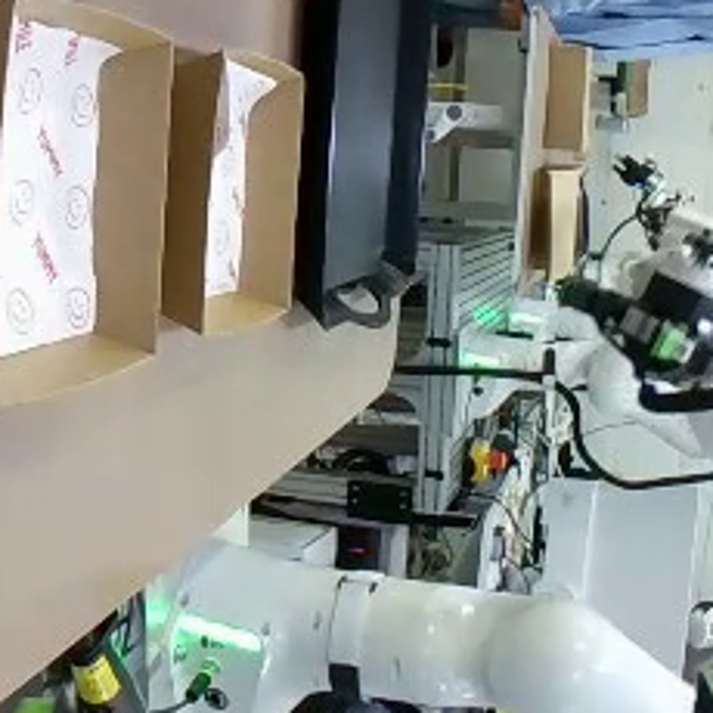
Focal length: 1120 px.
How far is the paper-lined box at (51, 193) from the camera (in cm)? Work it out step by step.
Physical size ≈ 15.7 cm
Edges: (40, 397), (63, 1)
Size in pixels = √((63 - 40)² + (397 - 1)²) = 397 px
Distance = focal length × physical size / size in pixels = 1120 × 15.7 / 397 = 44.3 cm
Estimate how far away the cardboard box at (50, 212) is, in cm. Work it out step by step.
Physical size ≈ 15.7 cm
Edges: (40, 397), (63, 1)
Size in pixels = √((63 - 40)² + (397 - 1)²) = 397 px
Distance = focal length × physical size / size in pixels = 1120 × 15.7 / 397 = 44.3 cm
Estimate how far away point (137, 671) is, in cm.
85.5
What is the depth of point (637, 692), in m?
0.883
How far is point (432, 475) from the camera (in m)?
2.589
